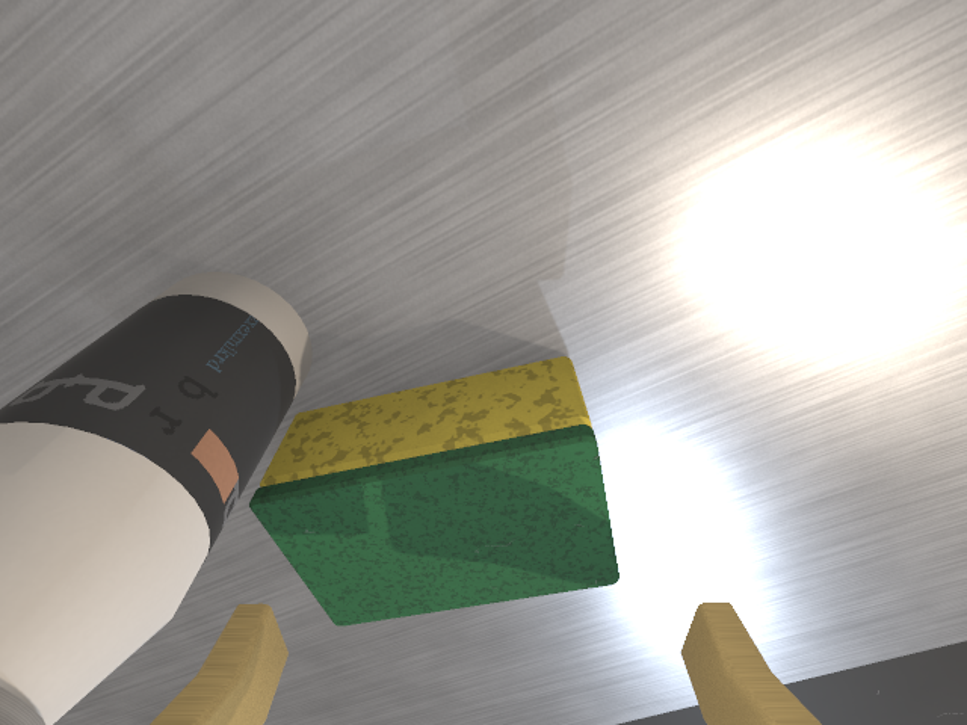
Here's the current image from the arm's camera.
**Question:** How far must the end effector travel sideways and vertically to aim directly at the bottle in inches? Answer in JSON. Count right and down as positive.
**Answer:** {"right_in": -2.1, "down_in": -2.6}

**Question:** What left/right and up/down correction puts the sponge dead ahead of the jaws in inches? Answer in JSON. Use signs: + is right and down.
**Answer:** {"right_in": -0.4, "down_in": -1.2}

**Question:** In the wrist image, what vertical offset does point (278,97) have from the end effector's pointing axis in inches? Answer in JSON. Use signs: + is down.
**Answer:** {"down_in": -4.5}

